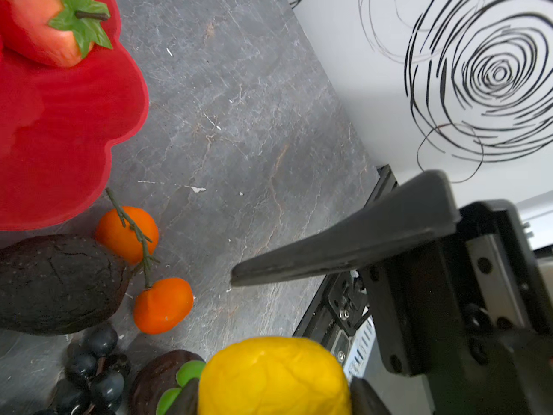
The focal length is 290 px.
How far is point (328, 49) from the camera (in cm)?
60.4
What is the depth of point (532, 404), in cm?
8.1
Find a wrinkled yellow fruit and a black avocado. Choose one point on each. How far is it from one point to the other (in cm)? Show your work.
Wrinkled yellow fruit: pixel (271, 414), depth: about 7.5 cm
Black avocado: pixel (43, 285), depth: about 15.4 cm
Offset in the image plane: about 12.5 cm
Depth offset = 15.4 - 7.5 = 7.9 cm
Straight-line distance = sqrt(offset in the image plane^2 + depth offset^2) = sqrt(12.5^2 + 7.9^2) = 14.8 cm
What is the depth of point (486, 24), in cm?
47.2
